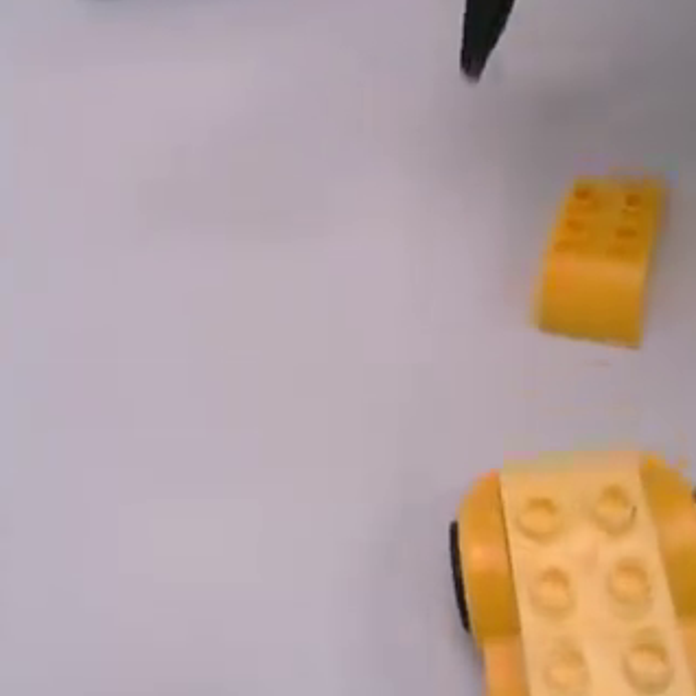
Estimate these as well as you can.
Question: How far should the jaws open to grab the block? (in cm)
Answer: About 3.2 centimetres.

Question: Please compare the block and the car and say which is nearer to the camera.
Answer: The car.

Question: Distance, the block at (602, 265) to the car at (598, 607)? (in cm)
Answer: About 11.0 centimetres.

